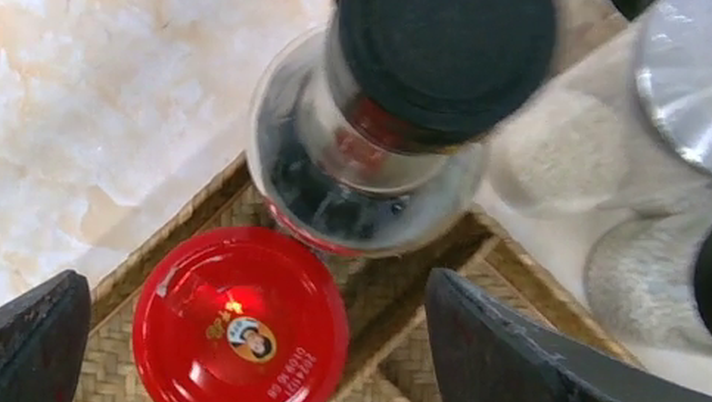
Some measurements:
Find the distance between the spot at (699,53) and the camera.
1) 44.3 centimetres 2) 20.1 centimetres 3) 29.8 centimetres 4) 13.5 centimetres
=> 2) 20.1 centimetres
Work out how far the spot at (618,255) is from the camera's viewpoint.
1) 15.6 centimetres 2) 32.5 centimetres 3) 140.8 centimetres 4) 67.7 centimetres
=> 2) 32.5 centimetres
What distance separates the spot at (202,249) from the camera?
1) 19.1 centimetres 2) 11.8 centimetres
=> 1) 19.1 centimetres
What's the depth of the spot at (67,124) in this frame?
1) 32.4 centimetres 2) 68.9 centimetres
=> 1) 32.4 centimetres
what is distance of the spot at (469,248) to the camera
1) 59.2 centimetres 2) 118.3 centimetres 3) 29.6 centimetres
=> 3) 29.6 centimetres
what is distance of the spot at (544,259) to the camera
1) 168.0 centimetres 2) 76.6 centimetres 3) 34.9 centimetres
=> 3) 34.9 centimetres
